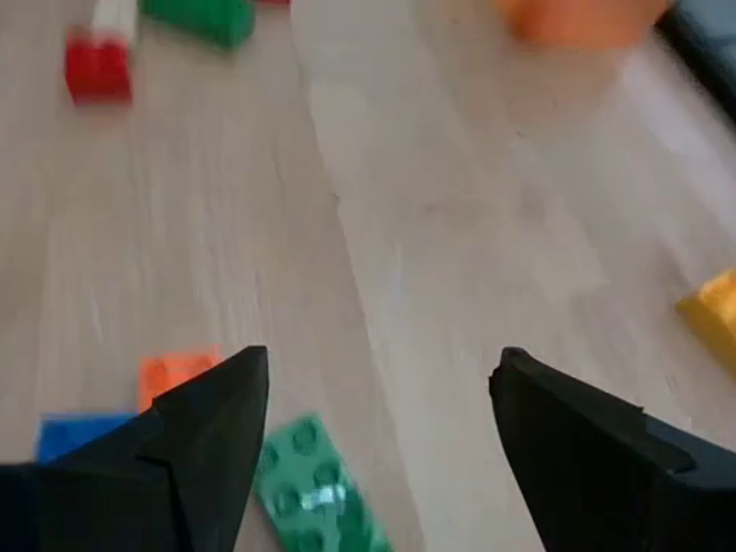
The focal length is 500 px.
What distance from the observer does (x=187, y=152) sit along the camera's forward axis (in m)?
0.266

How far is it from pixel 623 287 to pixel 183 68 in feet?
0.937

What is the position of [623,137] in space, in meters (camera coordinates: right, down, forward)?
(0.171, -0.093, 0.345)

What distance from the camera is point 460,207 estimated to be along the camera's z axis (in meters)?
0.284

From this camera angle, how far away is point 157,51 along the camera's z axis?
0.303m

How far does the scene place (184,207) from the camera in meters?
0.248

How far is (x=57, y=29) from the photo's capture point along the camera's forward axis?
11.67 inches

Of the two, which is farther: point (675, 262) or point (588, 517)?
point (675, 262)

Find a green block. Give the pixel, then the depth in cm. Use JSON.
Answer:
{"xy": [322, 491], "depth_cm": 17.4}

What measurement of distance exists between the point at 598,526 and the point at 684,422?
207mm

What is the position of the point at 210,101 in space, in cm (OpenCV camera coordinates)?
(-9.3, -10.3, 28.9)

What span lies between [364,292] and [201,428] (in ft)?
0.588

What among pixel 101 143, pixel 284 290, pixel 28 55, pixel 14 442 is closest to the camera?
pixel 14 442

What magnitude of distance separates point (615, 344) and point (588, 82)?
0.699 ft

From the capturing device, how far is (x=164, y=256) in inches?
9.10

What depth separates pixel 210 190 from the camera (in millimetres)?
256

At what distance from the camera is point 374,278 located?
248 mm

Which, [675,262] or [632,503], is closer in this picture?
[632,503]
